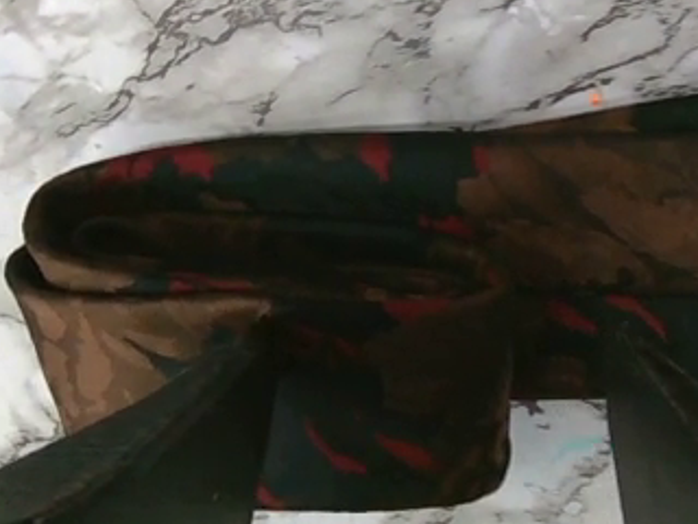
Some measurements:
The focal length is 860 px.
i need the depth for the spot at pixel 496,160 15.3 cm
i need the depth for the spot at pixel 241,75 17.6 cm
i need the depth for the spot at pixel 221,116 18.0 cm
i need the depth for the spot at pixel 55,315 16.4 cm
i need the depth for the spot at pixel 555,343 16.5 cm
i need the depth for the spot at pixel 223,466 12.4 cm
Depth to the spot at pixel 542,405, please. 18.3 cm
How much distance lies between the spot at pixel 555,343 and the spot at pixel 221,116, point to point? 8.2 cm
